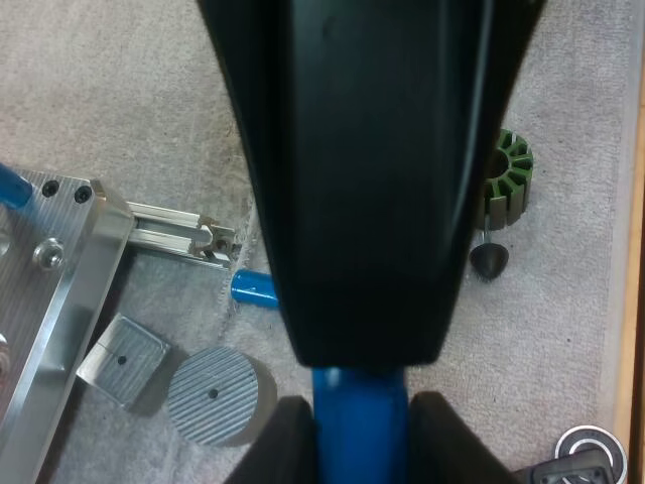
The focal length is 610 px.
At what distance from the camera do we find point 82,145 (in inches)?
16.61

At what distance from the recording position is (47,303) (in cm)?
31.7

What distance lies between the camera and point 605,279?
313 mm

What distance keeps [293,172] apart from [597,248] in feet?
0.948

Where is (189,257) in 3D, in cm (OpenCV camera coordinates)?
(-8.5, 0.3, 36.1)

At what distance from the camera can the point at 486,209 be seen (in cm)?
31.3

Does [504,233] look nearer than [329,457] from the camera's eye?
No

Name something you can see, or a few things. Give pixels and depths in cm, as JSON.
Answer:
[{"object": "blue cylinder", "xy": [358, 402], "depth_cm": 8.7}]

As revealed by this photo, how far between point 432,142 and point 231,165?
1.102ft

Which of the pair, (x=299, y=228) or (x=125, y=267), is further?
(x=125, y=267)

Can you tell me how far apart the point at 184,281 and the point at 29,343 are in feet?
0.296

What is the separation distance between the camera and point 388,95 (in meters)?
0.063

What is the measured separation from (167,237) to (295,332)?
11.53 inches

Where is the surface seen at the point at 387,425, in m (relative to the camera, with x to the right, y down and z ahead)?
(0.007, 0.024, 0.087)

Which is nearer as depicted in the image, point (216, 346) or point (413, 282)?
point (413, 282)

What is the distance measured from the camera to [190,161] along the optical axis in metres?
0.397

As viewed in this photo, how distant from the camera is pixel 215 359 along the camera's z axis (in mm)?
317

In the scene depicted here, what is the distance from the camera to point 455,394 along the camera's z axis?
311mm
